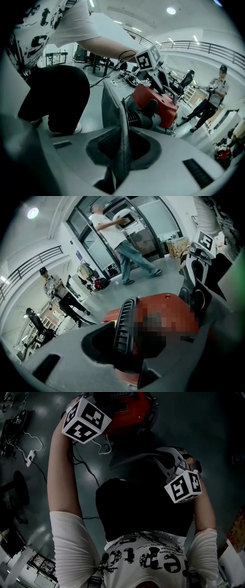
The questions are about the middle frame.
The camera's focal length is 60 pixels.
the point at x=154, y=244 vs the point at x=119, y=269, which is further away the point at x=119, y=269
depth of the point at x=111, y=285 2.14 metres
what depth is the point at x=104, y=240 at 1.73 metres
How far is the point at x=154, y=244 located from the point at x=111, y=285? 2.07 metres
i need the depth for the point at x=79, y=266 2.15 metres
